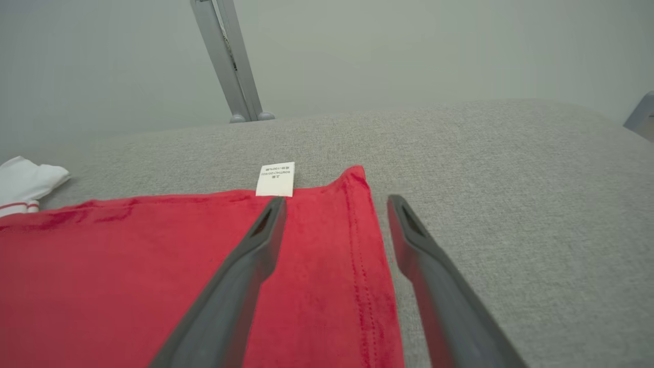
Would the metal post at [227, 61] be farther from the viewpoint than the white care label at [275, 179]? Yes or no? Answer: yes
